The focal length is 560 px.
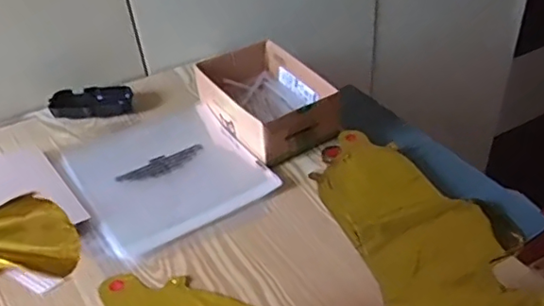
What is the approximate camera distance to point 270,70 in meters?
0.876

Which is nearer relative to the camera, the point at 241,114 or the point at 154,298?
the point at 154,298

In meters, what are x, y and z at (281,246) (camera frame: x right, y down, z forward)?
(0.012, 0.108, 0.640)

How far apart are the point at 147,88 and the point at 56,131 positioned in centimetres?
16.1

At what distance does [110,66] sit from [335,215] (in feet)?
1.528

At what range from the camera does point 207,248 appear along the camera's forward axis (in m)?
0.642

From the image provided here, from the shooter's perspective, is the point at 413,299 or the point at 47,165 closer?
the point at 413,299

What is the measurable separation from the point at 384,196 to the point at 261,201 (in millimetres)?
154

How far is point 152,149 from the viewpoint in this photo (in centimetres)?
78.1

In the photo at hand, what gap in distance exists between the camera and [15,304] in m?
0.599

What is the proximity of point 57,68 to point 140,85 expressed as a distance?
0.397ft

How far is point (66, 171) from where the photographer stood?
2.462 ft

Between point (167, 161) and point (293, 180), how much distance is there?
0.555ft

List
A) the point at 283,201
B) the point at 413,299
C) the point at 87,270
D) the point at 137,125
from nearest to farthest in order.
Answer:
1. the point at 413,299
2. the point at 87,270
3. the point at 283,201
4. the point at 137,125

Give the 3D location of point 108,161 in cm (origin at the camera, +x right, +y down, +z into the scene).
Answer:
(-20.8, 1.3, 76.3)

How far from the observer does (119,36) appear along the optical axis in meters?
0.926

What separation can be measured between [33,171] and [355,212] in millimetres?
403

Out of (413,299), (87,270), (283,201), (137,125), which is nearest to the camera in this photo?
(413,299)

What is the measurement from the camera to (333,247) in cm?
63.0

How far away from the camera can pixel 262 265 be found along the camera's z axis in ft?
2.026

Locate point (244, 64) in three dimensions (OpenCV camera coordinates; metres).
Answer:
(-0.038, -0.129, 0.873)

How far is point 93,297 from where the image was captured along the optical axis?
600 millimetres

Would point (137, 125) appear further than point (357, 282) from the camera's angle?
Yes
